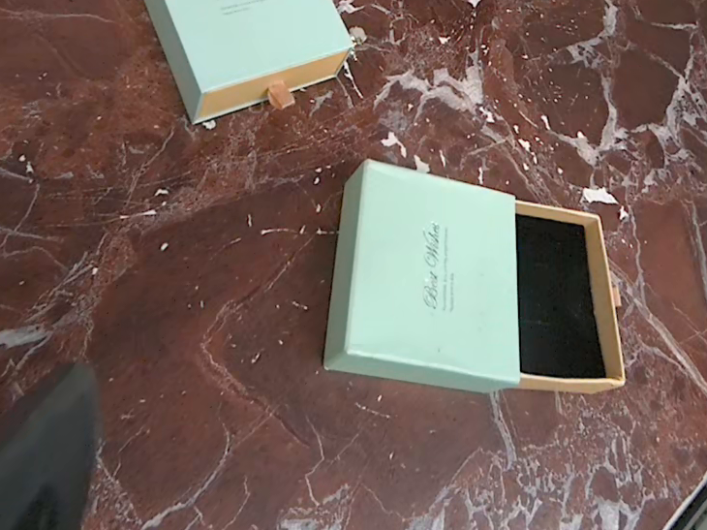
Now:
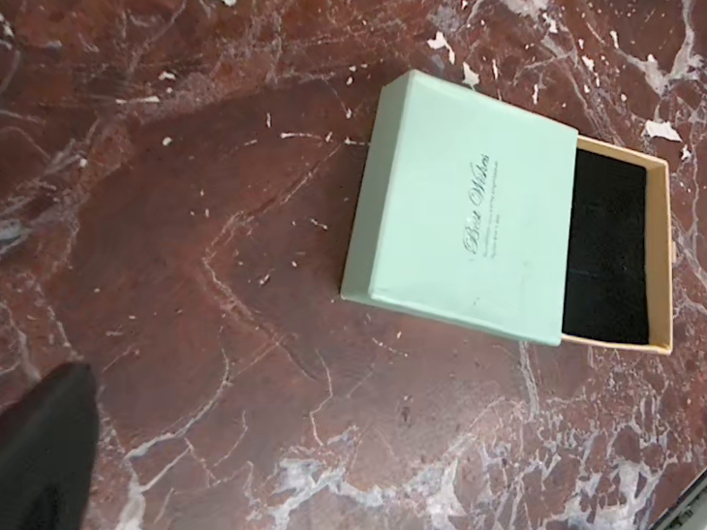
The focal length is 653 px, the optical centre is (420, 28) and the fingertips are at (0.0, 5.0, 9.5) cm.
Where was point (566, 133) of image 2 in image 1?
[504, 199]
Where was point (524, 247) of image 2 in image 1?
[478, 299]
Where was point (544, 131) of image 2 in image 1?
[486, 199]
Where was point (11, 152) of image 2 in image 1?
[34, 268]
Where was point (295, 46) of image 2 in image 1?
[268, 157]
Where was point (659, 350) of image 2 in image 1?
[617, 385]
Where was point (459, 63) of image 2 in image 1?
[410, 156]
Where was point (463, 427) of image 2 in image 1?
[446, 479]
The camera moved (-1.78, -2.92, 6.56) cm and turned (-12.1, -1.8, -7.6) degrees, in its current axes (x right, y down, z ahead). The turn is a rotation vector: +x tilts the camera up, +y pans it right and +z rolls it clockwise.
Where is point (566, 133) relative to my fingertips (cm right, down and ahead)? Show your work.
In image 1: (504, 199)
Lens distortion: small, but non-square pixels can throw off triangulation
Depth by eye ~ 31.5 cm
Right of the camera ~ 7.0 cm
Down from the camera ~ 4.8 cm
From the fingertips = (right, down, depth) - fingertips = (7.0, 4.8, 31.5) - (0.0, 5.0, 9.5) = (7.0, -0.2, 22.0) cm
Between the fingers? no
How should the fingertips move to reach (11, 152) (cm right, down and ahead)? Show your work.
In image 1: (34, 268)
Lens distortion: small, but non-square pixels can throw off triangulation
Depth by eye ~ 24.2 cm
Right of the camera ~ -15.2 cm
Down from the camera ~ 4.3 cm
From the fingertips = (right, down, depth) - fingertips = (-15.2, 4.3, 24.2) - (0.0, 5.0, 9.5) = (-15.2, -0.7, 14.7) cm
Between the fingers? no
